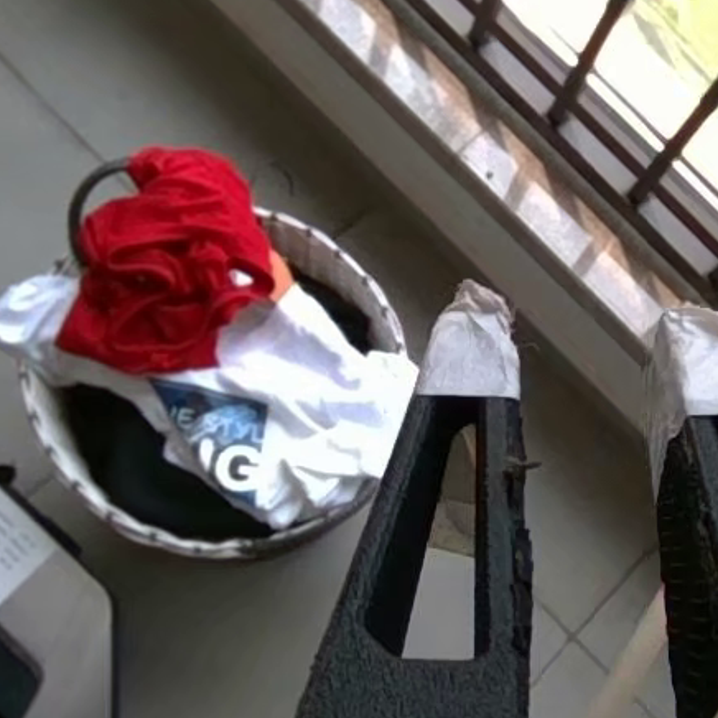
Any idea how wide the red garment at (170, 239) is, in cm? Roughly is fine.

18 centimeters.

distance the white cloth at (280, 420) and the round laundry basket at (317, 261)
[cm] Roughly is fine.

19 centimeters.

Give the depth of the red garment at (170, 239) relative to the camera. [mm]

991 millimeters.

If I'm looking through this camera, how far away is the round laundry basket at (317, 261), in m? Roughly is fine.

1.13 meters.

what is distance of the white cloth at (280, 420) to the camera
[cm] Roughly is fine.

104 centimeters.

